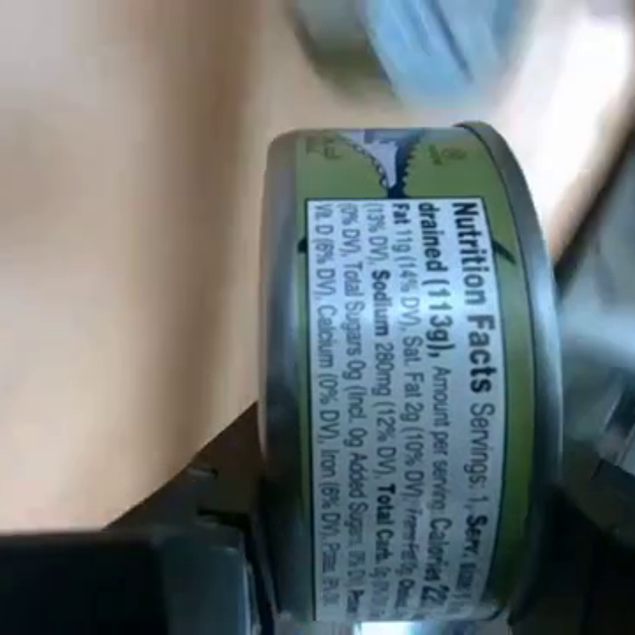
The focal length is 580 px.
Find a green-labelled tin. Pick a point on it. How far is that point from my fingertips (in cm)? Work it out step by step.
Where the fingertips would meet: at (375, 414), depth ≈ 10.9 cm
Green-labelled tin: at (411, 404), depth ≈ 6.9 cm
Ahead = object depth - fingertip depth = 6.9 - 10.9 = -4.0 cm
Right of the fingertips ≈ 0.1 cm
Down from the fingertips ≈ -0.8 cm
Straight-line distance = sqrt(ahead^2 + right^2 + down^2) = sqrt((-4.0)^2 + 0.1^2 + (-0.8)^2) = 4.1 cm
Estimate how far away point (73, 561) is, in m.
0.035
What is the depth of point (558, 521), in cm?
6.7
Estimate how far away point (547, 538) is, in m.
0.069
